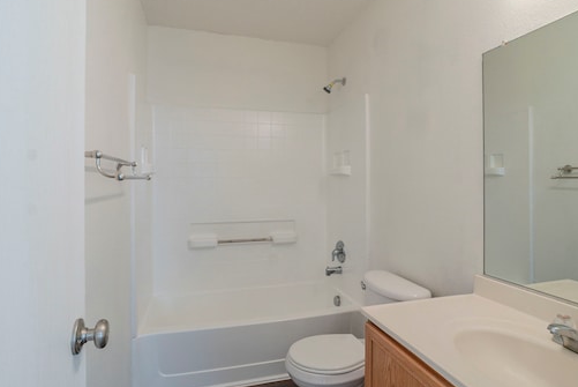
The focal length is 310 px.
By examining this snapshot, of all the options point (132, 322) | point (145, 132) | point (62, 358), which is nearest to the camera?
point (62, 358)

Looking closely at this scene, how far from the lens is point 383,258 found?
201 centimetres

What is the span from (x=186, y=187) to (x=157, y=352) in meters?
1.23

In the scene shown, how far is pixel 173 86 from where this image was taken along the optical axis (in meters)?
2.59

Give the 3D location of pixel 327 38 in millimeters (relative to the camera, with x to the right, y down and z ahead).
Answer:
(341, -1367, 2669)

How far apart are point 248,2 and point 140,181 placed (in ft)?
4.79

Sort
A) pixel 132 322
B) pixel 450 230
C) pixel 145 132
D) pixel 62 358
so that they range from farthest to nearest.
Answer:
pixel 145 132
pixel 132 322
pixel 450 230
pixel 62 358

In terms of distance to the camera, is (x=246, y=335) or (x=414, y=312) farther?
(x=246, y=335)

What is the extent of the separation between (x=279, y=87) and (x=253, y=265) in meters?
1.62

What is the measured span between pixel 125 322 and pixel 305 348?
1016 mm

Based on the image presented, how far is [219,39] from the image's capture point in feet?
8.63

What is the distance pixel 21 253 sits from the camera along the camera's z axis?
456 mm

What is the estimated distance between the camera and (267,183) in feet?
9.49

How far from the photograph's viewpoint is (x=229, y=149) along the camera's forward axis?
9.19 feet

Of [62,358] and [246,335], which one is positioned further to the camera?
[246,335]

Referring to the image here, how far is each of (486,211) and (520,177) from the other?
0.19 meters

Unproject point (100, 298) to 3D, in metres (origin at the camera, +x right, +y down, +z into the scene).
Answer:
(-0.77, 0.43, 1.38)

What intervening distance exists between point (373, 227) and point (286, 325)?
88 centimetres

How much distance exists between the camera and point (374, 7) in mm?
2014

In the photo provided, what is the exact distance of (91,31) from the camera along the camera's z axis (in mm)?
1165

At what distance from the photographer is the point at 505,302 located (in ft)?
3.76

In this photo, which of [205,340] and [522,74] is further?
[205,340]

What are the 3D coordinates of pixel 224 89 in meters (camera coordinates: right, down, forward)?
(-0.55, -0.91, 2.70)
